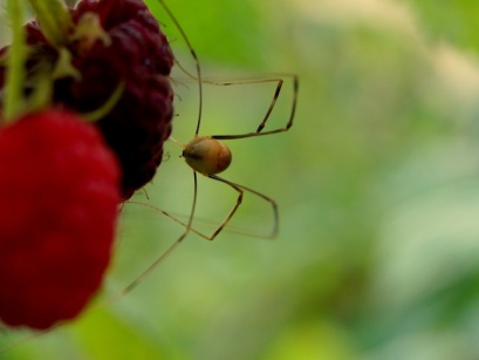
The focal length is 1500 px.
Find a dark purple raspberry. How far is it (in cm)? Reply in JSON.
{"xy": [104, 76], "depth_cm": 15.1}
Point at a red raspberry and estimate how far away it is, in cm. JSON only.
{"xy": [28, 216], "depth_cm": 13.2}
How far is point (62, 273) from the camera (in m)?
0.13
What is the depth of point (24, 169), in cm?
13.3
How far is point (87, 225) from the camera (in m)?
0.13
